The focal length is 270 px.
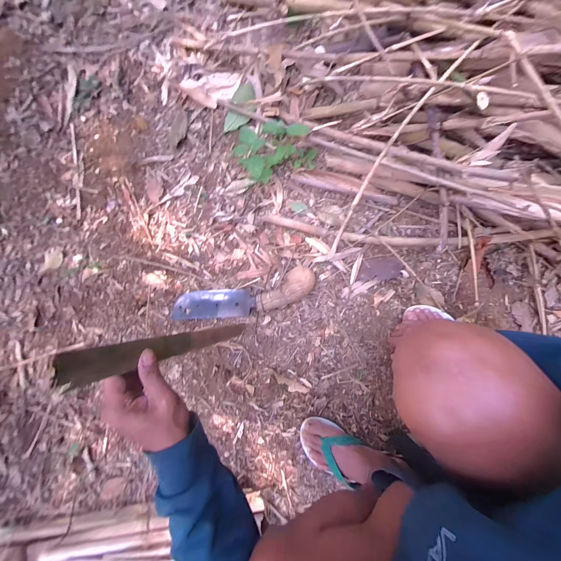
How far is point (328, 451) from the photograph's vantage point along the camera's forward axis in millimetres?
578

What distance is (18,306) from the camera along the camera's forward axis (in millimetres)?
770

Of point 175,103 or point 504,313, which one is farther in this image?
point 175,103

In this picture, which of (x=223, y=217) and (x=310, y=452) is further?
(x=223, y=217)

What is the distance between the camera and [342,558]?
267 mm

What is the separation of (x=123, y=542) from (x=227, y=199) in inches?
32.79

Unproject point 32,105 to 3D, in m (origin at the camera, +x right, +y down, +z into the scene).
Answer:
(-0.744, -0.525, 0.798)

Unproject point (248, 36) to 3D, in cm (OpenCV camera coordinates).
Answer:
(-9.2, -69.2, 75.5)

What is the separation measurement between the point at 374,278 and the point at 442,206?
0.21 m

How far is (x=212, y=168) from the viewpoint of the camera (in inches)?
29.38

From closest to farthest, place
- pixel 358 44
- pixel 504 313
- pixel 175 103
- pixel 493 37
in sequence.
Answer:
pixel 493 37
pixel 504 313
pixel 358 44
pixel 175 103

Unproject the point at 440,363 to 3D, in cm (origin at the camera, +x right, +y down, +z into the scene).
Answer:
(13.5, 7.0, 22.5)

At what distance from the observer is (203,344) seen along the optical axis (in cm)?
47.0

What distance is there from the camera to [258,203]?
719 mm

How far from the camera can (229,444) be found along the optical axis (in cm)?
64.3

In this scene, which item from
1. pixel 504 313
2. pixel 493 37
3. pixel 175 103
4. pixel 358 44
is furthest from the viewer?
pixel 175 103

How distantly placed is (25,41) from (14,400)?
1.08 meters

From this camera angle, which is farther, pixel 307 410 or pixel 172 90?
pixel 172 90

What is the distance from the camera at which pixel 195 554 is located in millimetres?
282

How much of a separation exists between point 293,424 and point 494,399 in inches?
20.23

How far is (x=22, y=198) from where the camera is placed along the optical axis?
78.5cm

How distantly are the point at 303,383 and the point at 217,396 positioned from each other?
0.22 m

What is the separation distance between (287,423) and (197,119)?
853mm
